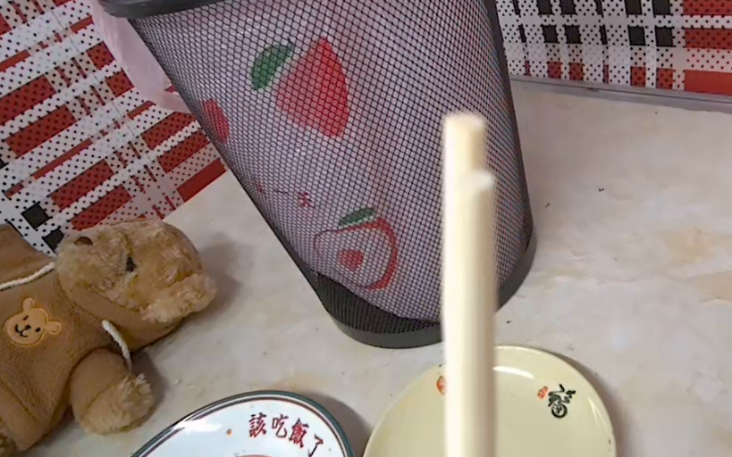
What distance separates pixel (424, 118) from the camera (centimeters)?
35.2
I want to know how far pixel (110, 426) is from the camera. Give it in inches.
19.5
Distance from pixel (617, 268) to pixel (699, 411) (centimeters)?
12.8
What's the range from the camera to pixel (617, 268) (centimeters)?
43.3
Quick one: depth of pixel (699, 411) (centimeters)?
32.9
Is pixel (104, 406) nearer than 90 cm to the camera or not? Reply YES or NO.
YES
